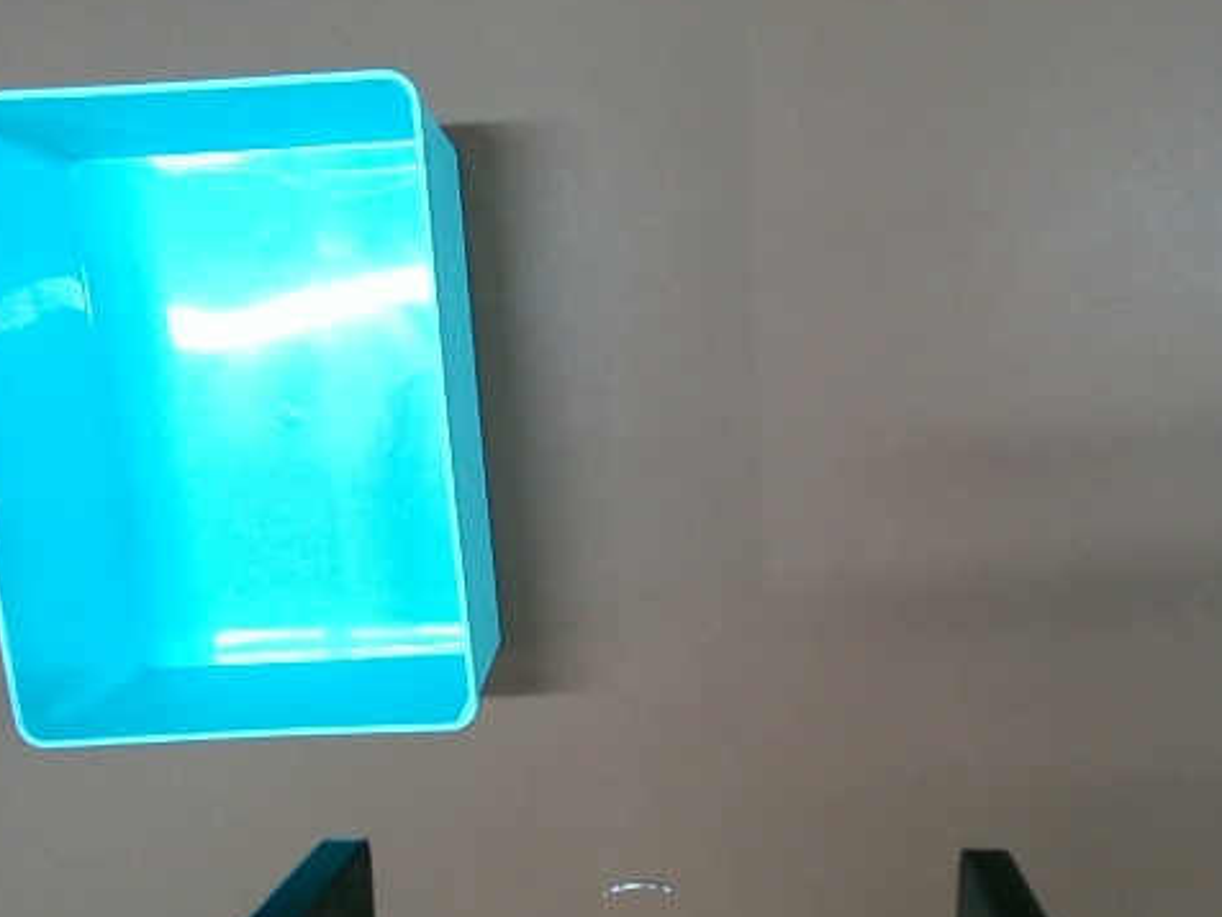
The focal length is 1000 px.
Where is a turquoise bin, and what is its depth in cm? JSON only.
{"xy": [204, 299], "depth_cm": 57.2}
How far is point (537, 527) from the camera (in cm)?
59.7
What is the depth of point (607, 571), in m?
0.60
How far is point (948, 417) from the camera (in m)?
0.59
